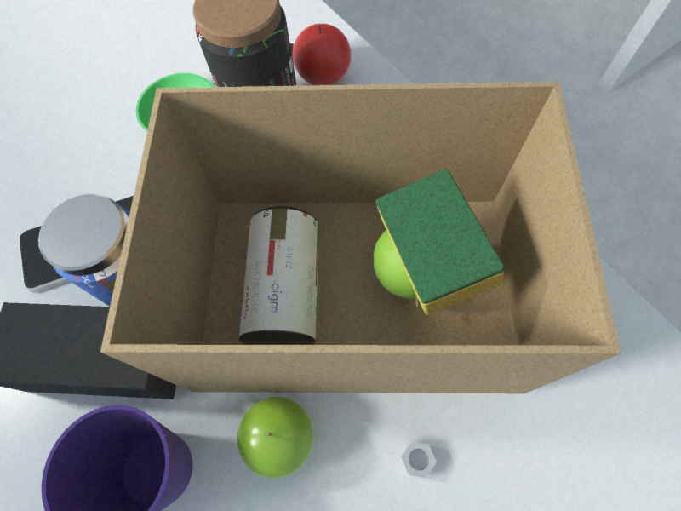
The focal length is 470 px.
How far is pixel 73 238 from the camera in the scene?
35.6cm

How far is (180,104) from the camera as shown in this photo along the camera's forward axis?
0.368 metres

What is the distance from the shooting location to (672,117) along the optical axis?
1.406 metres

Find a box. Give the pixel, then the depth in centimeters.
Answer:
(67, 354), 38.7 centimeters

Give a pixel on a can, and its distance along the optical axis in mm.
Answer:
(281,278), 402 mm

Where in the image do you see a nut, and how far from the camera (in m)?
(429,459), 0.393 m

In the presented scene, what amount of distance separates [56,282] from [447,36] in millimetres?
1469

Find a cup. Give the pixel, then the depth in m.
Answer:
(116, 463), 0.396 m

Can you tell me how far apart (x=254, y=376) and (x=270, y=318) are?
0.053 m

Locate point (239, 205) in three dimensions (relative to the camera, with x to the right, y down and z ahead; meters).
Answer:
(-0.108, -0.053, 0.508)

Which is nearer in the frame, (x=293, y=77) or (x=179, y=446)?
(x=179, y=446)

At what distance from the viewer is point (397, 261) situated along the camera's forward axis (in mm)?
403

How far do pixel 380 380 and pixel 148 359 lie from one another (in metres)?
0.167

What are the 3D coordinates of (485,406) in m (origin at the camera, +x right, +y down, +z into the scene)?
(0.129, 0.134, 0.421)

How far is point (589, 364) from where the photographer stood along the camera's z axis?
0.975ft

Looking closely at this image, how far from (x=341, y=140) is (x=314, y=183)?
0.074 meters

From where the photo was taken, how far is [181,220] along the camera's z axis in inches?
15.63

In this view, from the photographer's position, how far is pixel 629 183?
1.321 meters

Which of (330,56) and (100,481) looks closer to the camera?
(100,481)

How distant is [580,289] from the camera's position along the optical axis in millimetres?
307

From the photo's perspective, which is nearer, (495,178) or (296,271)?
(296,271)
